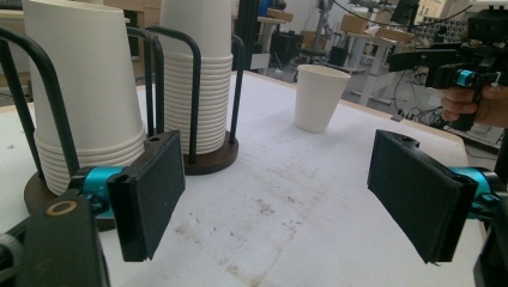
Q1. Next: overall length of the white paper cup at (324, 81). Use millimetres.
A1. about 103 millimeters

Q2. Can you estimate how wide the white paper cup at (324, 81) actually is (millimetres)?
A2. about 62 millimeters

